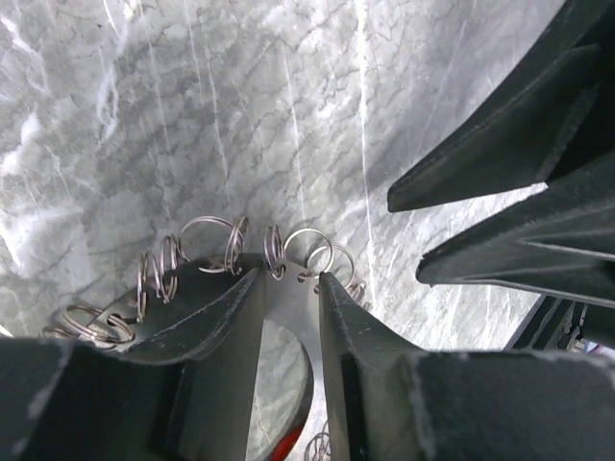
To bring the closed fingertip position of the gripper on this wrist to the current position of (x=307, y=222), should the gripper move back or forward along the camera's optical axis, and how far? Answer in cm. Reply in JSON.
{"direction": "forward", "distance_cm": 2.2}

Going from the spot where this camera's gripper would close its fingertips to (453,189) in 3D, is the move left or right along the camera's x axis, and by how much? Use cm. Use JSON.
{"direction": "right", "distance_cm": 7.1}

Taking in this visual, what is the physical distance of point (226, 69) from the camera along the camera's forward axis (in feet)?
0.444

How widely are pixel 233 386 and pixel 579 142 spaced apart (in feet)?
0.533

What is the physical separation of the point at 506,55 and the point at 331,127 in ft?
0.515

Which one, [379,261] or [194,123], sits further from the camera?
[379,261]

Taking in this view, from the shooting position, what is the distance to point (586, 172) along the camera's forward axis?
0.109m

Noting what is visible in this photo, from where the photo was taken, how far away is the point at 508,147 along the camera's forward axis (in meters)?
0.152

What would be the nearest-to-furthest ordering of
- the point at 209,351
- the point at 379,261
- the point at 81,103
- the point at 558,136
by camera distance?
the point at 209,351, the point at 81,103, the point at 558,136, the point at 379,261

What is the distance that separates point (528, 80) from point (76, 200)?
0.159 m

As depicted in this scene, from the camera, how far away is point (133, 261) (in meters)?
0.129

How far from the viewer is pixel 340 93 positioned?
0.552ft

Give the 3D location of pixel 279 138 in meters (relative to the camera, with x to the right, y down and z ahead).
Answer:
(-0.011, -0.039, 0.154)

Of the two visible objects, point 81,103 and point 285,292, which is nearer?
point 81,103

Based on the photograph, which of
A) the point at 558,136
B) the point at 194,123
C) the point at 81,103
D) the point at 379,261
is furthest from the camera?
the point at 379,261

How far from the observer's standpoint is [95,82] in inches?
4.43

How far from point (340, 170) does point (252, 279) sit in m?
0.075

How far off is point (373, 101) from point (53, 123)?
132 mm

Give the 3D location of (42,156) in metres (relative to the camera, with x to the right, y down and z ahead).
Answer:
(-0.077, -0.022, 0.108)

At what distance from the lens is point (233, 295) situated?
0.112 metres

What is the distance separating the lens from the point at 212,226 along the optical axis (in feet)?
0.473

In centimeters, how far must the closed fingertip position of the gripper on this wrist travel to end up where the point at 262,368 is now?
5.1

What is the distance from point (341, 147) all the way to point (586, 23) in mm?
97

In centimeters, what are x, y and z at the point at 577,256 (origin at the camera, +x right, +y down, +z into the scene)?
(9.8, 0.9, 13.5)

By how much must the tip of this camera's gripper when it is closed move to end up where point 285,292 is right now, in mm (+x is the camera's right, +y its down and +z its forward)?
(-3, 9, 20)

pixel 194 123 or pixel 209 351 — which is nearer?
pixel 209 351

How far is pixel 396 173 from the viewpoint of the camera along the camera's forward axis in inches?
7.90
